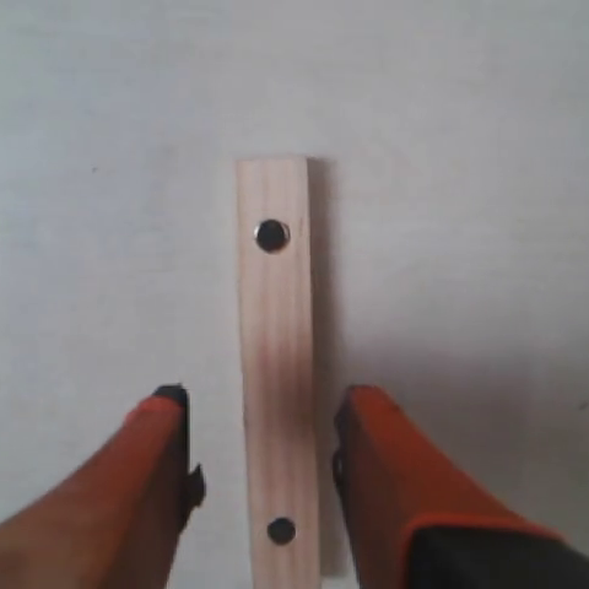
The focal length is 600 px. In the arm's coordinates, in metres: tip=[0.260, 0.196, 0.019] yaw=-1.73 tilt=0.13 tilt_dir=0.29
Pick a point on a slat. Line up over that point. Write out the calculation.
Slat: pixel (275, 281)
Spot straight below the gripper: (273, 381)
Error right in the picture ≈ -0.001 m
Error up in the picture ≈ 0.023 m
Picture right, in the arm's axes = (cos(yaw), sin(yaw)) = (cos(-1.73), sin(-1.73)) = (-0.159, -0.987)
Picture up, in the arm's axes = (-sin(yaw), cos(yaw)) = (0.987, -0.159)
Move = error right × picture right + error up × picture up = -0.001 × (-0.159, -0.987) + 0.023 × (0.987, -0.159) = (0.023, -0.003) m
Goal = tip + move = (0.260, 0.196) + (0.023, -0.003) = (0.283, 0.193) m
Distance to move = √(0.023² + (-0.003)²) = 0.023 m
Lined up already (within 0.02 m)? 0.023 ≥ 0.02, so no
